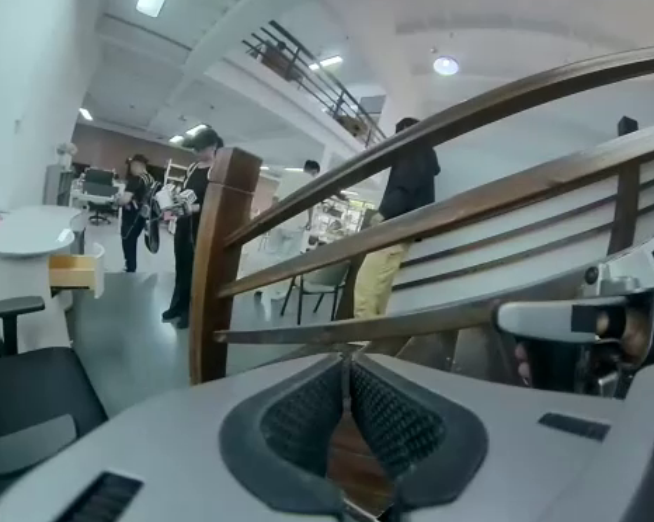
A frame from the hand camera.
i need the depth for the spot at (503, 249)
Answer: 4.2 feet
Which is nearer to the camera, would you say: the spot at (198, 75) or the spot at (229, 336)?
Answer: the spot at (229, 336)
What depth does the camera see the spot at (270, 98) at?
Answer: 8.2 feet
Distance of the spot at (284, 91) from the lens?
Answer: 8.3 feet
Along the viewing direction, how far away is the spot at (365, 58)?
Answer: 10.5 feet
i need the depth for the spot at (348, 177)
Answer: 1.6 feet
Now find how far the spot at (348, 177) is from the spot at (198, 75).
Answer: 9.6 feet
